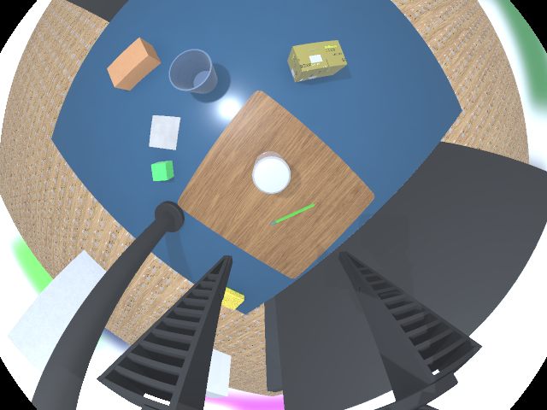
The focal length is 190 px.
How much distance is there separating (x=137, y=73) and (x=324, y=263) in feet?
3.186

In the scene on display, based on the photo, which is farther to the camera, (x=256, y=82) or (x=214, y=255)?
(x=214, y=255)

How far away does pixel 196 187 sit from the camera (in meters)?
0.477

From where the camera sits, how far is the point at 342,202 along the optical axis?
0.513m

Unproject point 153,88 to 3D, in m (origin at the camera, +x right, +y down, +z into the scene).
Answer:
(-0.310, -0.301, 0.372)

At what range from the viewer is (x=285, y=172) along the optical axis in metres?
0.365

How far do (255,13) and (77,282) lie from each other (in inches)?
107.93

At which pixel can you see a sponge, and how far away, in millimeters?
(232, 298), 588 millimeters

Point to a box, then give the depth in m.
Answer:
(315, 60), 0.302 m

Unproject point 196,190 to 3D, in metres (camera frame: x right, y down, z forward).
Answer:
(-0.202, -0.039, 0.480)

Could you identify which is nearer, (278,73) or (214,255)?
(278,73)

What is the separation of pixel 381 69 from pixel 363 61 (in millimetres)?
58

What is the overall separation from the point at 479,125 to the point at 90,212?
182.04 inches

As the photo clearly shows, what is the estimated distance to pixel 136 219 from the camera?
501mm

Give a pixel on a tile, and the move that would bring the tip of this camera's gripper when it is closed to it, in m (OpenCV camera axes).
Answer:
(164, 131), offset (-0.285, -0.220, 0.294)

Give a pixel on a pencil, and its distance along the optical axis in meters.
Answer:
(293, 213), 0.509 meters

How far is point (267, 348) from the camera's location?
3.934 ft

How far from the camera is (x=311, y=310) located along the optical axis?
0.690 metres

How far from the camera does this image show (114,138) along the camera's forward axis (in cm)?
40.7

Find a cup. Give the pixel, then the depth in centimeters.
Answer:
[193,72], 35.0 centimeters

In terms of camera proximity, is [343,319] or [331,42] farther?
[343,319]

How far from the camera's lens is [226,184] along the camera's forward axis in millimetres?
480

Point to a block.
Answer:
[162,171]
